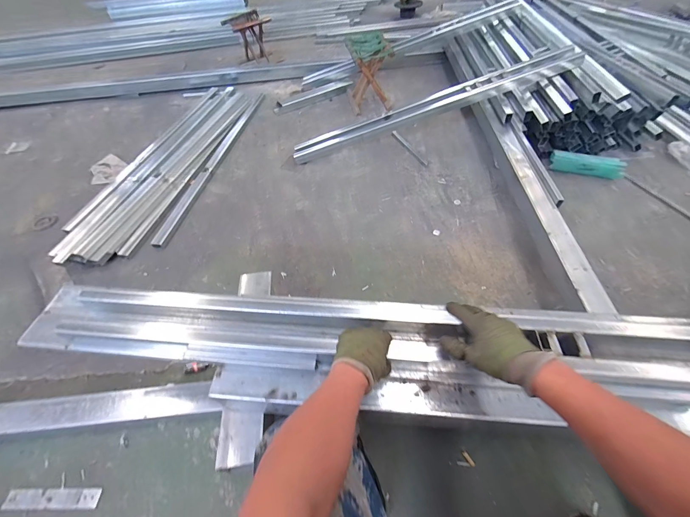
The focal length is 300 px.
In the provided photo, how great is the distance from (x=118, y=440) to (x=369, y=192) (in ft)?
3.90

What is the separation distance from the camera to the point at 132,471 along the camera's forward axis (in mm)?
776

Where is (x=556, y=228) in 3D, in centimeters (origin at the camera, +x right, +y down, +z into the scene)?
(65.5, -9.2, 94.2)

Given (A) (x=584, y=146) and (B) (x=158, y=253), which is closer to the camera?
(B) (x=158, y=253)

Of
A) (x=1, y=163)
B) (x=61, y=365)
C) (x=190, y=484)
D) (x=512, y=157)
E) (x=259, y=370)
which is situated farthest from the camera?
(x=1, y=163)

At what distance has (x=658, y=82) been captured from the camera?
1.36 metres

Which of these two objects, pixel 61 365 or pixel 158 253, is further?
pixel 158 253

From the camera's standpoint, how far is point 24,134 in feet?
5.62

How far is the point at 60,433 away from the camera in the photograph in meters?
0.83

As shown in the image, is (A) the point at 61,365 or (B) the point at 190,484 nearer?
(B) the point at 190,484

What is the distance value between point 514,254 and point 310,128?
1222 mm

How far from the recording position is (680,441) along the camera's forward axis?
0.29m

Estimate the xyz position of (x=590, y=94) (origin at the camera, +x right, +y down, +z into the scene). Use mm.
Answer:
(986, -660, 1221)

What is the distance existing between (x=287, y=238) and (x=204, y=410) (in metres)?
0.65

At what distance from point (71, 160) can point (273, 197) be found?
115.4 cm

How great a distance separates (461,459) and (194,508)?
2.149 ft

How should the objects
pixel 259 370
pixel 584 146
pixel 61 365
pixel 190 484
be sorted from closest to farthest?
pixel 259 370 < pixel 190 484 < pixel 61 365 < pixel 584 146

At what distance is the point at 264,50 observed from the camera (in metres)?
2.14

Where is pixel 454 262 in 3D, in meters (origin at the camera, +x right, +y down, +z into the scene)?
(0.403, 0.015, 1.114)

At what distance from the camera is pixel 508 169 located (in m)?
1.19

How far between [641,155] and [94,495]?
2.27 m

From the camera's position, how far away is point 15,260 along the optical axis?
1.17m

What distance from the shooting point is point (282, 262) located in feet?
3.77
